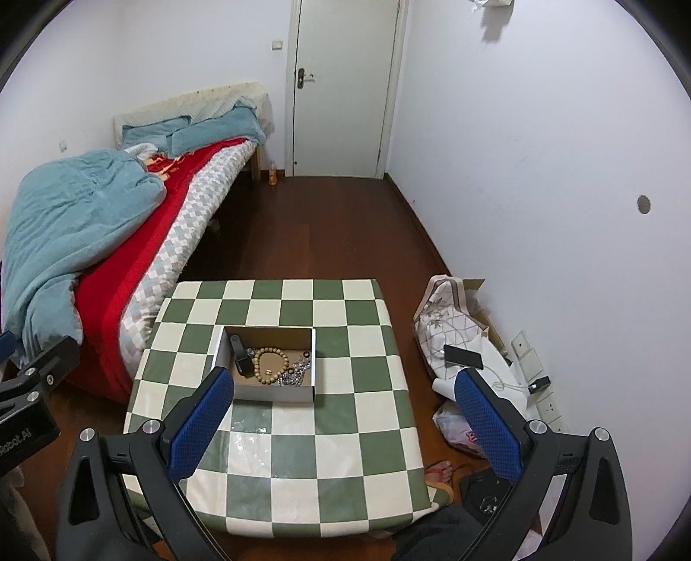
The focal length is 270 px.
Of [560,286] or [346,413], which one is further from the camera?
[560,286]

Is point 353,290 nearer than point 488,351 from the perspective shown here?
Yes

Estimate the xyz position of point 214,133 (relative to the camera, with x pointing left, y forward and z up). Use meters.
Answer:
(0.931, 1.502, 1.154)

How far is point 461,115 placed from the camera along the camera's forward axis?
3.331 feet

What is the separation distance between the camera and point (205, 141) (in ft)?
4.803

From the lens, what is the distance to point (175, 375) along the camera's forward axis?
44.2 centimetres

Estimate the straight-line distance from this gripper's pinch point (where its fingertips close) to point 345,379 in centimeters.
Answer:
37.9

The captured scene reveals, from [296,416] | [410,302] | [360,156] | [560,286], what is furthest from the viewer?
[360,156]

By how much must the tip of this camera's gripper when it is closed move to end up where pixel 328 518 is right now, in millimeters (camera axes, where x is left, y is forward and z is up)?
(25, 172, -308)

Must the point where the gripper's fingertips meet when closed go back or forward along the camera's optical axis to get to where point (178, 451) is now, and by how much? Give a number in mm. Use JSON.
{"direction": "back", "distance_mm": 70}

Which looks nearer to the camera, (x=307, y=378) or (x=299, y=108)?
(x=307, y=378)

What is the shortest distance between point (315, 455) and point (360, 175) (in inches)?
94.37

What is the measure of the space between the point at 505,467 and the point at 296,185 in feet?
7.661

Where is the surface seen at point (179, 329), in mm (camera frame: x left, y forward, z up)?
(374, 519, -82)

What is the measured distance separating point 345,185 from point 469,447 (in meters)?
2.112

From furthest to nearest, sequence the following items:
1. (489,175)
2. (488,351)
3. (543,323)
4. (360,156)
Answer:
(360,156)
(489,175)
(488,351)
(543,323)

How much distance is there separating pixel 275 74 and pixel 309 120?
525mm

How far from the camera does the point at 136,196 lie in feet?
2.283

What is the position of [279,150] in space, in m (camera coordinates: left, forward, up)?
(0.560, 2.047, 1.249)

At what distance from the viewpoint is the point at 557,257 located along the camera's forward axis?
0.614m

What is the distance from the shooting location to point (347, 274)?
135.8cm

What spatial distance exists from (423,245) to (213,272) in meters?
1.261

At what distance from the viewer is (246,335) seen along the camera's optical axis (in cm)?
48.2

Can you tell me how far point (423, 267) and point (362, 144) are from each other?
1.357 metres

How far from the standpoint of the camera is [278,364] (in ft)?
1.619

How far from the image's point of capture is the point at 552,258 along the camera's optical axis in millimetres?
639

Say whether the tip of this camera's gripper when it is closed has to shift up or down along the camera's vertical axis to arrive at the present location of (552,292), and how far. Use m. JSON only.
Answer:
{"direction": "up", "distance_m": 0.039}
